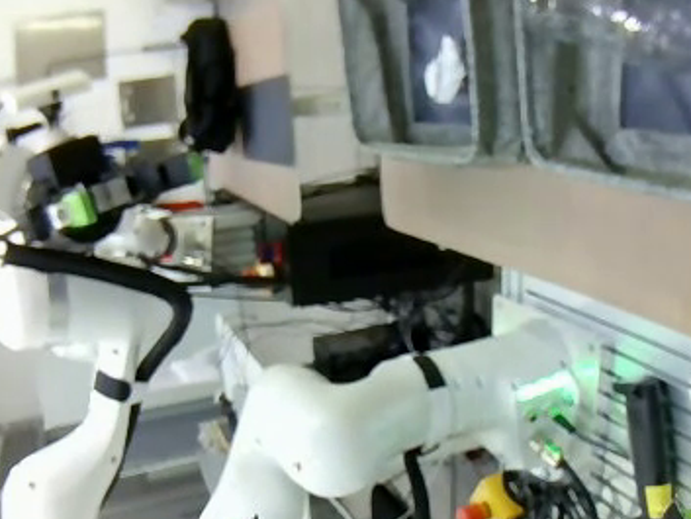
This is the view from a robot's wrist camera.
quick check: the point at 408,408 or the point at 656,151 closer to cam?
Answer:
the point at 656,151
Say the depth of the point at 376,91.
Answer:
about 880 mm
How far off is the point at 376,91 from the point at 408,408?
Answer:
about 388 mm
Is the separation between the point at 410,439 and the camera under 2000 mm? Reply YES or NO.
Answer:
YES
Distance of the point at 410,439 relative to the point at 300,476?
Answer:
about 136 mm
Given the point at 153,114 and the point at 300,476, return the one farther from the camera.
Answer:
the point at 153,114
